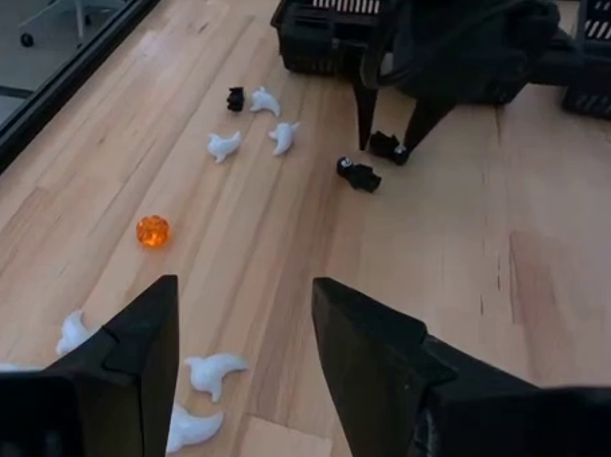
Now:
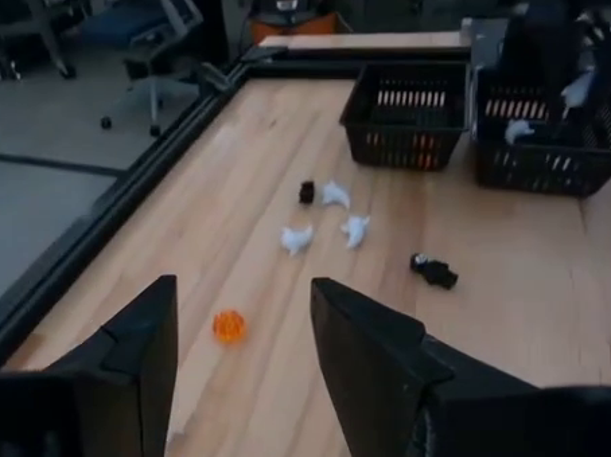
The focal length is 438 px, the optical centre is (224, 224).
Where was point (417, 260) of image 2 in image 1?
[343, 164]
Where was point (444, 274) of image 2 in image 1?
[368, 178]
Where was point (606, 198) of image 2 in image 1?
[519, 106]
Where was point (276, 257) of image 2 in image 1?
[203, 162]
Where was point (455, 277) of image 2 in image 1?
[378, 180]
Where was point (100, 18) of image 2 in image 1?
out of view
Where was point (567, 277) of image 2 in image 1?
[479, 178]
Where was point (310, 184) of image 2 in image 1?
[239, 91]
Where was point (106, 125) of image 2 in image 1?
[28, 43]
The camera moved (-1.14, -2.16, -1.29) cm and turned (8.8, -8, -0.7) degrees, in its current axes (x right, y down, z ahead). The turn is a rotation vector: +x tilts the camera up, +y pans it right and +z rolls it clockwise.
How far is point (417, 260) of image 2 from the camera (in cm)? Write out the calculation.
Same point in image 1: (343, 164)
Lens distortion: small
With the camera's turn undone = (343, 164) rotated by (-8.8, 8, 0.7) degrees = (411, 232)
Shift in y = 232 - 260 = -28 px
Pixels from centre = 232 - 224 = 8 px
Depth = (focal length * move down - pixels from centre * move ahead) / shift = (438 * (-2.16) - 8 * (-1.29)) / (-28) = (-946.08 - (-10.32)) / (-28) = -935.76 / (-28) = 33.4 cm
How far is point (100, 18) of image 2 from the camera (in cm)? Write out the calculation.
Same point in image 1: out of view, so can't triangulate
Estimated depth: about 236.9 cm
